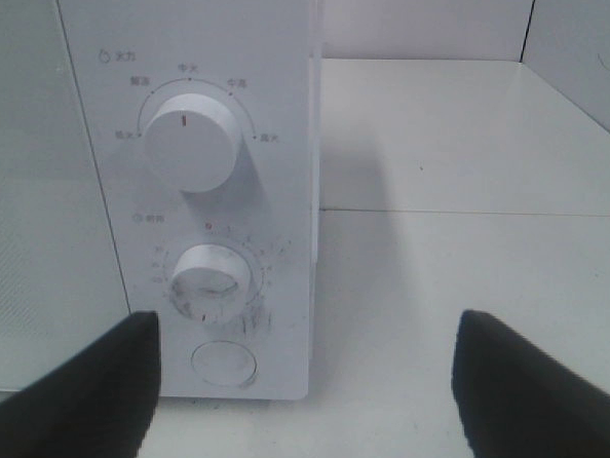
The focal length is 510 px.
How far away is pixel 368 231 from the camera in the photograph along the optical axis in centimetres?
49.1

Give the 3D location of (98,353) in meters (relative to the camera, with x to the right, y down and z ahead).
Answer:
(-0.037, 0.023, 0.095)

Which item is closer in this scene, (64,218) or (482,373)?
(482,373)

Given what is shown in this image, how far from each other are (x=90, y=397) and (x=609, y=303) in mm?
425

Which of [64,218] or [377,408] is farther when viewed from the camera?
[377,408]

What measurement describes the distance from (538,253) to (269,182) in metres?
0.33

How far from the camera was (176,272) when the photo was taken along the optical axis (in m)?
0.24

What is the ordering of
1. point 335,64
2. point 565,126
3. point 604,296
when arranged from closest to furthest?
1. point 604,296
2. point 565,126
3. point 335,64

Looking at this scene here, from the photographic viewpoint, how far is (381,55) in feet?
3.29

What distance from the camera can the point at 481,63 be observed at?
3.312ft

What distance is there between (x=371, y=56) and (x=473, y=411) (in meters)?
0.98

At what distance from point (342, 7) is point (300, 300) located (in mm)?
836

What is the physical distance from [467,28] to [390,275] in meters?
0.72

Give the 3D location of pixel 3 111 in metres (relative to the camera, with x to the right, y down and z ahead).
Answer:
(-0.125, -0.049, 0.215)

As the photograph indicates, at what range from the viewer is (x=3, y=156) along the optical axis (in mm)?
227

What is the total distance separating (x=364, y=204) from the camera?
533 millimetres

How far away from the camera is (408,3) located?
0.95 meters

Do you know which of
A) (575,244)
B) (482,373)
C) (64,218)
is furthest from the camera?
(575,244)

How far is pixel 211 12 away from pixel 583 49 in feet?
2.54

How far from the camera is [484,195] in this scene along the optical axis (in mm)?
553

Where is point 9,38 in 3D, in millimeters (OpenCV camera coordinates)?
(-114, -74, 199)

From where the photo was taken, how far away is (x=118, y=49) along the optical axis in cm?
19.9

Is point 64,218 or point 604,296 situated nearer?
point 64,218
